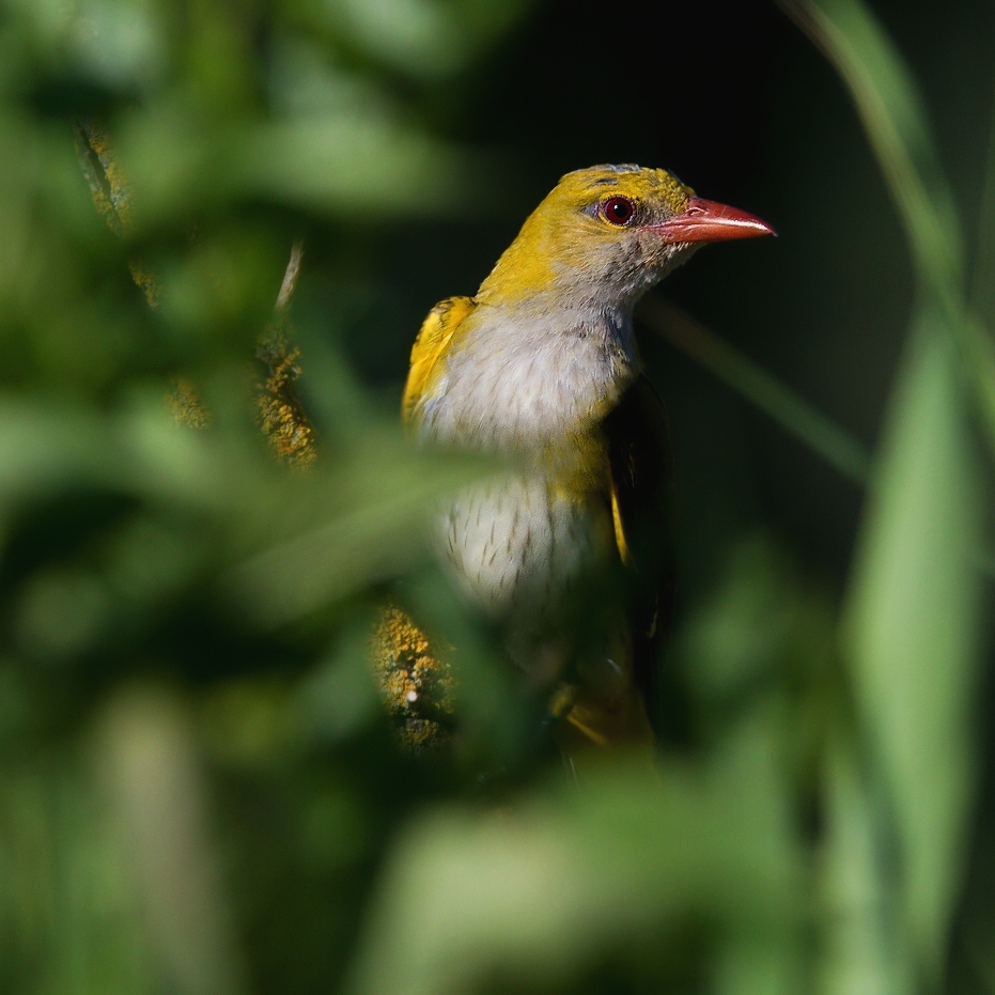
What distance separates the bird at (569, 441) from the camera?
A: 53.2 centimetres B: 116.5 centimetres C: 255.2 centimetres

A

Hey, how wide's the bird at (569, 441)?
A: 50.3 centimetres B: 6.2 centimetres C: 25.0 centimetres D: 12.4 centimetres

B

